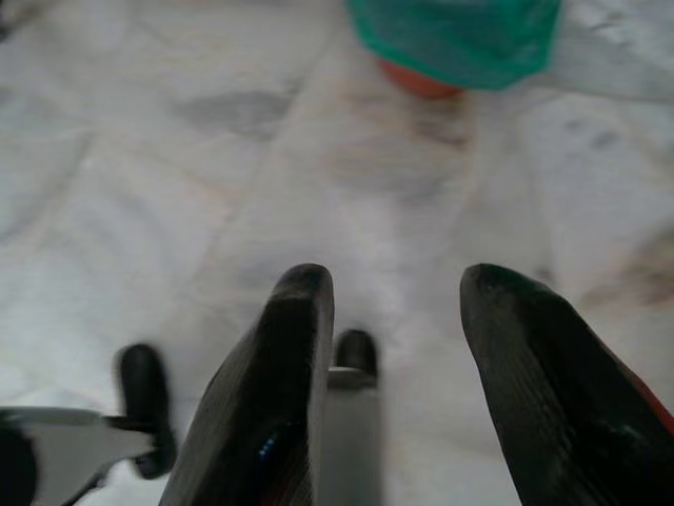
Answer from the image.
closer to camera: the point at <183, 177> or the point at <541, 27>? point at <541, 27>
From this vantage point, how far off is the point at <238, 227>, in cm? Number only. 62.7
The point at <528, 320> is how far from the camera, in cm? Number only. 6.9
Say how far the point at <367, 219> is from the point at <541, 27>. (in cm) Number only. 31.8
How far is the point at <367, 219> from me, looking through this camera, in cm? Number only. 63.1
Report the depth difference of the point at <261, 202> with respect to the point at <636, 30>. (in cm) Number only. -13.8
